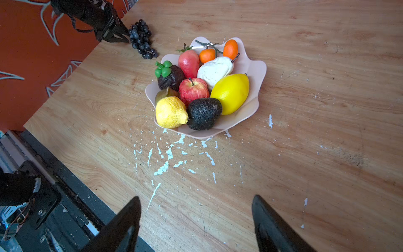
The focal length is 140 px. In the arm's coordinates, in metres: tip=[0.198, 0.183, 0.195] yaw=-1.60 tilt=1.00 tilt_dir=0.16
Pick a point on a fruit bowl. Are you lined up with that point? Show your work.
Fruit bowl: at (258, 72)
Spot straight below the gripper: (224, 203)
Offset right in the picture ≈ 0.095 m
Offset up in the picture ≈ 0.215 m
Picture right, in the arm's axes = (cos(yaw), sin(yaw)) = (cos(-1.60), sin(-1.60)) = (-0.029, -1.000)
Picture up, in the arm's axes = (-sin(yaw), cos(yaw)) = (1.000, -0.029)
Move = offset right · picture right + offset up · picture up = 0.095 · (-0.029, -1.000) + 0.215 · (1.000, -0.029) = (0.212, -0.101) m
Target = tip + move = (0.198, 0.183) + (0.212, -0.101) = (0.410, 0.082) m
Distance to move = √(0.212² + (-0.101)²) = 0.235 m
Lined up (within 0.02 m)? 0.235 ≥ 0.02, so no
